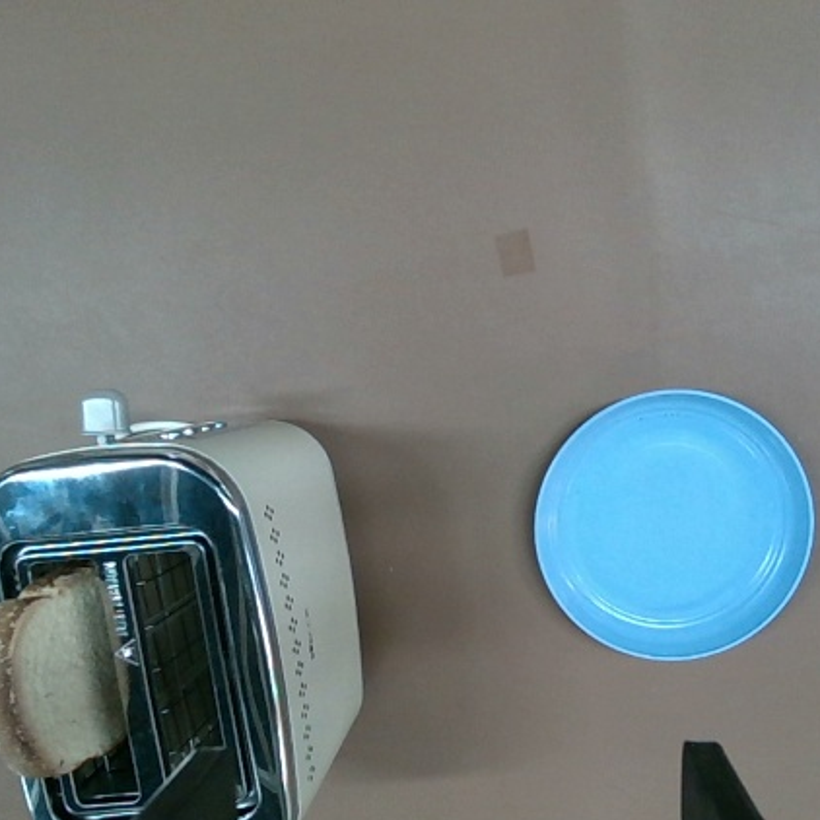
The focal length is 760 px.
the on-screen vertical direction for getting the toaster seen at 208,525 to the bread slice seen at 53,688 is down
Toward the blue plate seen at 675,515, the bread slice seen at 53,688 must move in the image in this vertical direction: up.
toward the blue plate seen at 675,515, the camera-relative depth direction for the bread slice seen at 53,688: farther
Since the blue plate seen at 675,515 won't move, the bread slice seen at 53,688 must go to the right in the image to meet it.
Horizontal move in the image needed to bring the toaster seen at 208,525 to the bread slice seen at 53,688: left.
